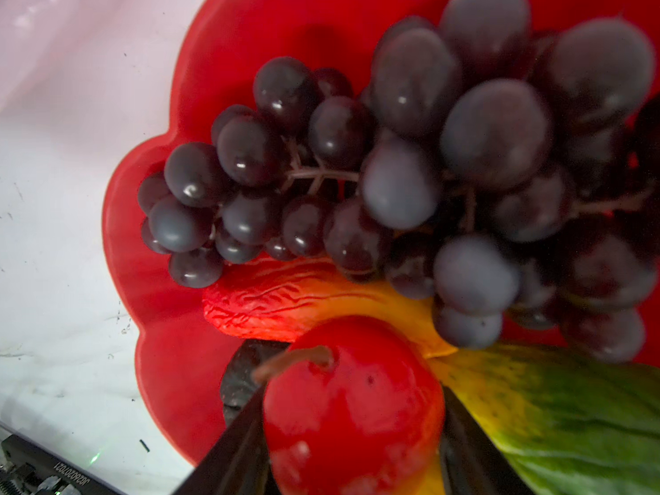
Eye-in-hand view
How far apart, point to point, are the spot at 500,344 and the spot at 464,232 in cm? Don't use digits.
six centimetres
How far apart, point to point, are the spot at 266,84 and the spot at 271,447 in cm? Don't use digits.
nine centimetres
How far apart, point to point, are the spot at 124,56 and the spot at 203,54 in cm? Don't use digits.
ten centimetres
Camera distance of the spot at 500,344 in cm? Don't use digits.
eleven centimetres
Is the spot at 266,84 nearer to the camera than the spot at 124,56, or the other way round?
the spot at 266,84
